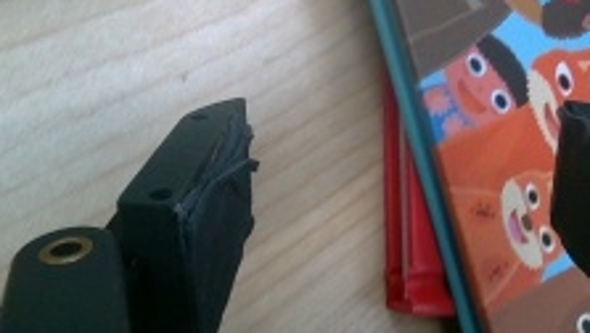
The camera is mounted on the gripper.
| camera range to the red book at x=411, y=255 | 0.118 m. |
| camera-to-pixel x=136, y=204 distance | 0.068 m. |
| lens-to-pixel x=496, y=40 distance | 0.127 m. |
